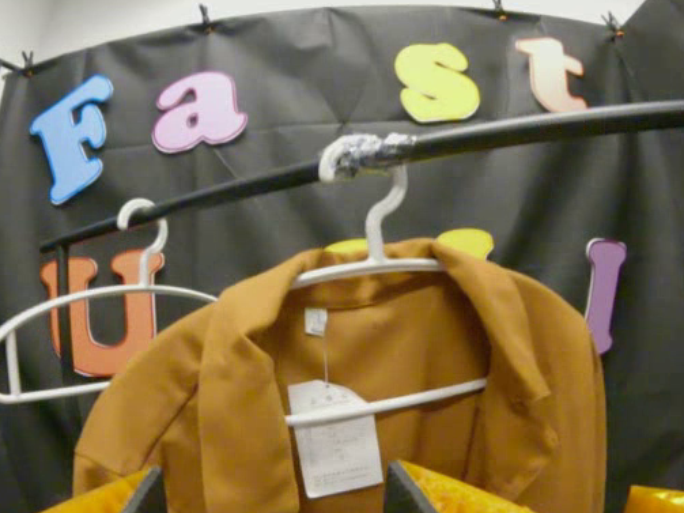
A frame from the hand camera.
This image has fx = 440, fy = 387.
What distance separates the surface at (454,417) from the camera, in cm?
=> approximately 25.0 centimeters
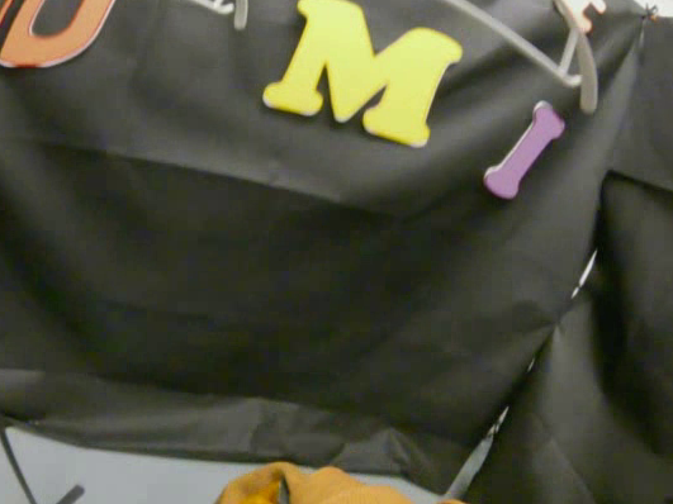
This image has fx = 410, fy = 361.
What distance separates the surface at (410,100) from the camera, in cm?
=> approximately 68.2 centimeters
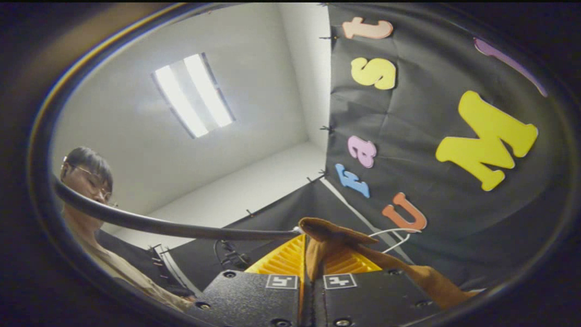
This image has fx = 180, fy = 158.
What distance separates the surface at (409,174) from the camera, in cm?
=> approximately 65.1 centimeters
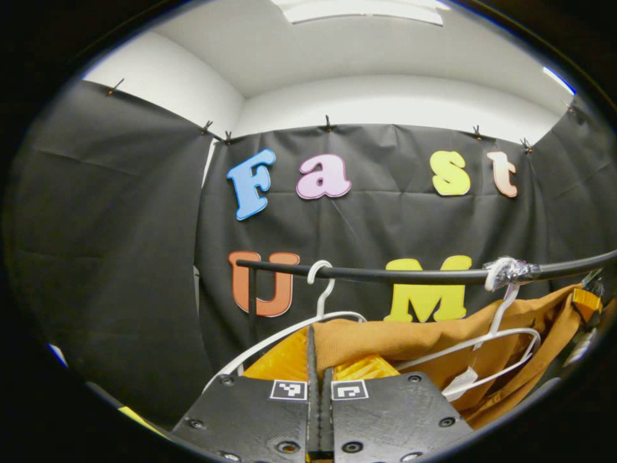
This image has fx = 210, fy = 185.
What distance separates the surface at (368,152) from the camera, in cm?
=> approximately 73.2 centimeters
